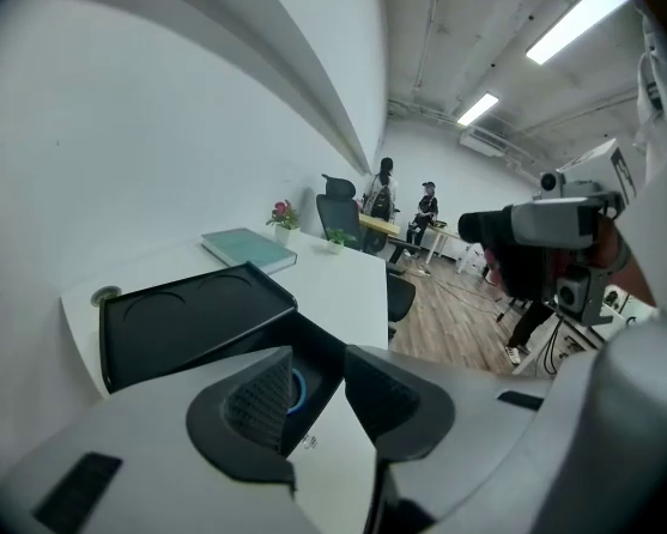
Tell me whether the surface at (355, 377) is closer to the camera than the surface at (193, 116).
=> Yes
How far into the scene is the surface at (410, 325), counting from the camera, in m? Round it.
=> 1.7
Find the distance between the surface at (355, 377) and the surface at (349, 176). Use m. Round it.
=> 2.7
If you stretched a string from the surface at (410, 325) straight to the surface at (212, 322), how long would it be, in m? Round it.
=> 1.8
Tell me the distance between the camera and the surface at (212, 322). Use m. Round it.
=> 0.2
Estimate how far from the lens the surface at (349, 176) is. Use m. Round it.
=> 2.4
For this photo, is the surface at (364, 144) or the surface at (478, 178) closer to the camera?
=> surface at (364, 144)
